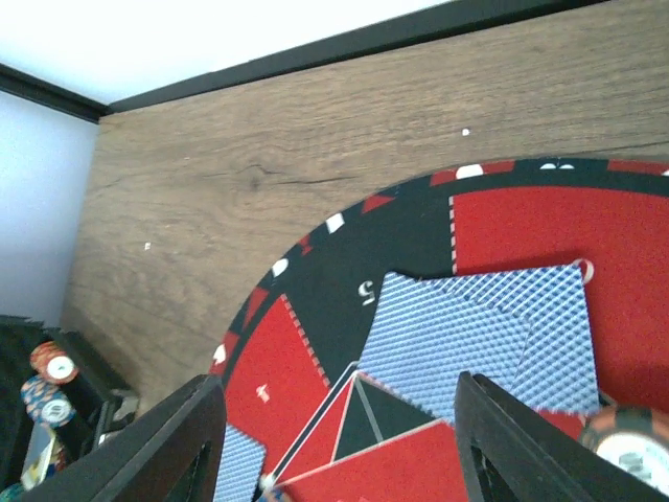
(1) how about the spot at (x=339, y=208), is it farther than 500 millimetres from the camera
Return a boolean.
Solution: False
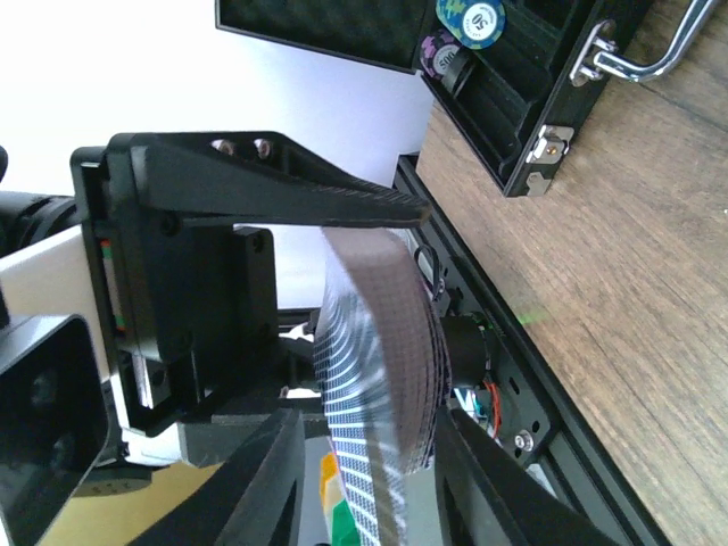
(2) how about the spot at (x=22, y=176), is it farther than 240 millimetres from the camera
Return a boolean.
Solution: True
